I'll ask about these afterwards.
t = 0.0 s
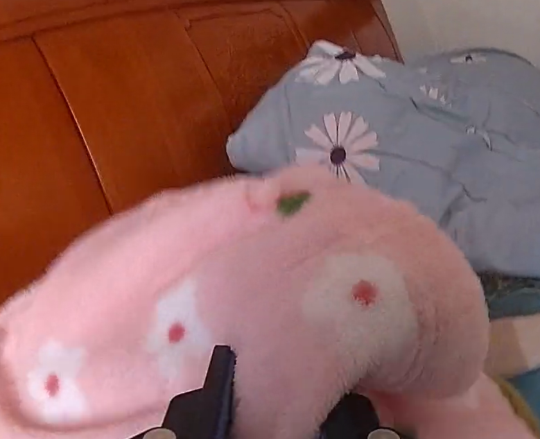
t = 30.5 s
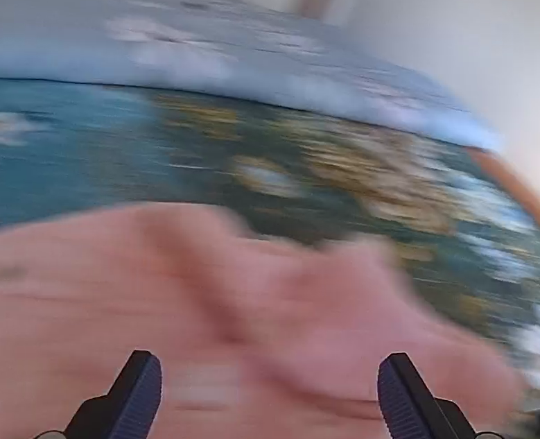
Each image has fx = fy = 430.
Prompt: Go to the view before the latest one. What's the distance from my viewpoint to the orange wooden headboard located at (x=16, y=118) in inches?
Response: That's 21.5 inches.

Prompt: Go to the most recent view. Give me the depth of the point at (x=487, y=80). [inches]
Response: The camera is 89.4 inches from the point at (x=487, y=80).

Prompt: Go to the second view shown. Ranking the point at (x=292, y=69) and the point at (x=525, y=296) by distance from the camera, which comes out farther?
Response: The point at (x=292, y=69) lies farther out.

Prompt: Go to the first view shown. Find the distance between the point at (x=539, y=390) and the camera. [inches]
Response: Roughly 13.4 inches from the viewpoint.

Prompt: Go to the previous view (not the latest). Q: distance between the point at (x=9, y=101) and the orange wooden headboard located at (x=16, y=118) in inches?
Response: ~1.2 inches

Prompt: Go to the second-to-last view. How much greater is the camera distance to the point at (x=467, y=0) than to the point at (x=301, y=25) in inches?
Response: The point at (x=467, y=0) is farther by 13.9 inches.

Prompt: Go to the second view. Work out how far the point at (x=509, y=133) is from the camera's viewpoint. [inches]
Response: Around 84.5 inches.

